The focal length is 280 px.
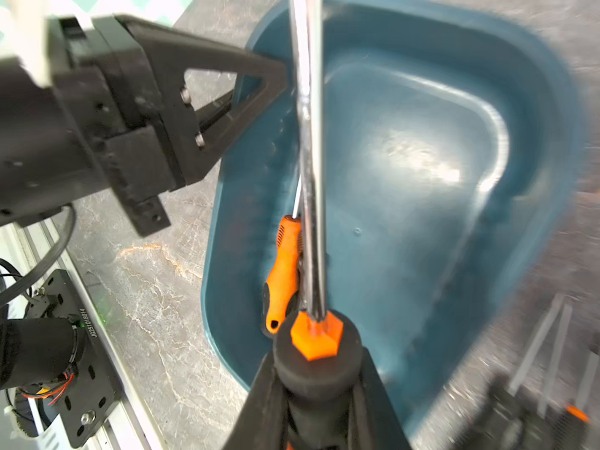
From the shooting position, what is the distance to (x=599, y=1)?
0.780 ft

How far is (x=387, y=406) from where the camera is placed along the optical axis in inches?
2.76

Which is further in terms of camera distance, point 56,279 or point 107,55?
point 56,279

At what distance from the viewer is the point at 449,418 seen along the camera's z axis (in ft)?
0.677

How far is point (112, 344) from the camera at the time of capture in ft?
1.143

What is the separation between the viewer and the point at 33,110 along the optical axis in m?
0.111

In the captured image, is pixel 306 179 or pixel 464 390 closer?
pixel 306 179

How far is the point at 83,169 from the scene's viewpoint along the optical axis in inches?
4.97

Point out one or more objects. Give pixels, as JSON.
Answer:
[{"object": "screwdriver", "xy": [313, 163]}]

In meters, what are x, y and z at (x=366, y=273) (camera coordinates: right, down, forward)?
(0.051, 0.033, 0.215)

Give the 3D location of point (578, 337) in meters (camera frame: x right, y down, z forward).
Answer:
(0.195, 0.073, 0.190)

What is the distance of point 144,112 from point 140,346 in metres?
0.294

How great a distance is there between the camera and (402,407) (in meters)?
0.165

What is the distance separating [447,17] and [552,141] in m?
0.064

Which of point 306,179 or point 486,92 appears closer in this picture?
point 306,179

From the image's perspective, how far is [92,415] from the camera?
0.317m

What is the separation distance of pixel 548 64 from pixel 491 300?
0.285ft

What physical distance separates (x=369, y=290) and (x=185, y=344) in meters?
0.208
